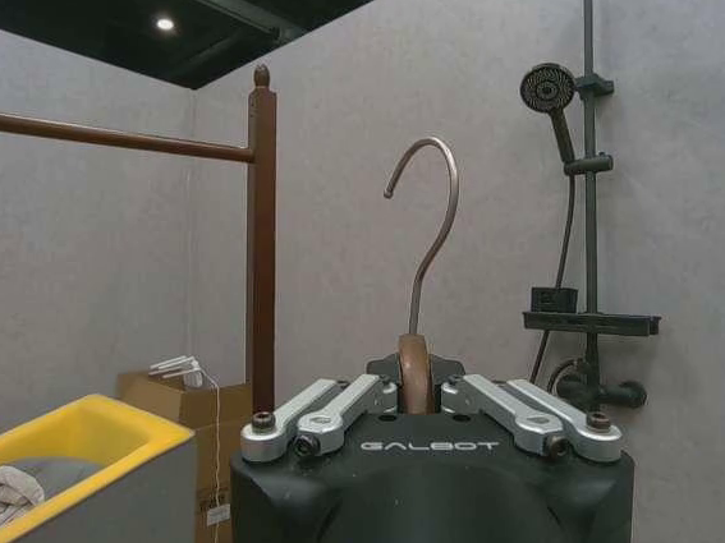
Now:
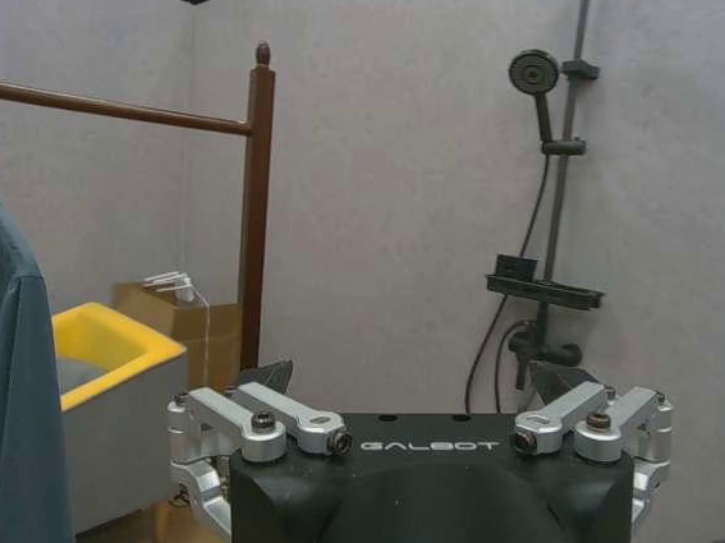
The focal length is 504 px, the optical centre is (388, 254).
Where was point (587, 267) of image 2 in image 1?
[635, 291]
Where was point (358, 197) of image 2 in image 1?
[371, 252]
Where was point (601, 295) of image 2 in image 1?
[657, 319]
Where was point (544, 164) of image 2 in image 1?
[569, 186]
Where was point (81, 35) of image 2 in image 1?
[83, 123]
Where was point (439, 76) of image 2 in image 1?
[444, 117]
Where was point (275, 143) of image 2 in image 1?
[280, 210]
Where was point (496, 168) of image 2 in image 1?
[517, 199]
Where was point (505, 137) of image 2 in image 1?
[522, 166]
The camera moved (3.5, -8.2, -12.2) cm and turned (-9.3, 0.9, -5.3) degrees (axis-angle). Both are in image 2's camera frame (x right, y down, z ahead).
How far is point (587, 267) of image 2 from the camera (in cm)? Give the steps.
In image 1: (635, 291)
Lens distortion: small
Without the rotation = (635, 291) rotated by (9.3, -0.9, 5.3) degrees = (624, 231)
Shift in x = 624 - 587 = 37 px
Pixels from centre = 624 - 388 = 236 px
Depth = (focal length * move right - pixels from centre * move ahead) / shift = (504 * 3.5 - 236 * (-12.2)) / 37 = (1764 - (-2879.2)) / 37 = 4643.2 / 37 = 125.5 cm
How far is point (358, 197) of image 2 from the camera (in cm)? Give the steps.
In image 1: (371, 252)
Lens distortion: small
Without the rotation = (371, 252) rotated by (9.3, -0.9, 5.3) degrees = (367, 168)
Shift in y = 168 - 197 = -29 px
Pixels from centre = 168 - 254 = -86 px
Depth = (focal length * move down - pixels from centre * move ahead) / shift = (504 * (-8.2) - (-86) * (-12.2)) / (-29) = (-4132.8 - 1049.2) / (-29) = -5182 / (-29) = 178.7 cm
